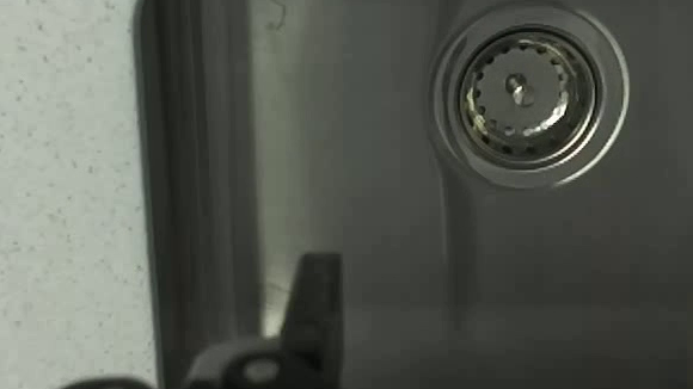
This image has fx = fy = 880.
<question>What's the distance to the drain seen at (x=529, y=94) from the camera position? Answer in a sentence.</question>
<answer>That's 52.9 cm.</answer>
<question>How far is pixel (x=201, y=303) from the drain seen at (x=529, y=94)? Tell me briefly.</question>
<answer>23.3 cm</answer>
<question>What distance is there between pixel (x=394, y=356) and pixel (x=130, y=352)? Answer in a sentence.</question>
<answer>That's roughly 21.1 cm.</answer>
<question>Determine whether pixel (x=24, y=142) is positioned at a distance of less than 50 cm from the camera. (Y/N)</question>
<answer>Y.</answer>
<question>What's the depth to pixel (x=643, y=384)? Answer in a sentence.</question>
<answer>I'd estimate 54.4 cm.</answer>
<question>Which is farther away in this picture, pixel (x=679, y=13) or pixel (x=130, y=352)? Answer in a sentence.</question>
<answer>That would be pixel (x=679, y=13).</answer>
<question>So is pixel (x=431, y=376) further from the camera than 35 cm, would you say? (Y/N)</question>
<answer>Y.</answer>
<question>Tell me how far into the scene pixel (x=201, y=303) sits, measured from the camera. Answer in a sentence.</question>
<answer>It's roughly 52.0 cm from the lens.</answer>
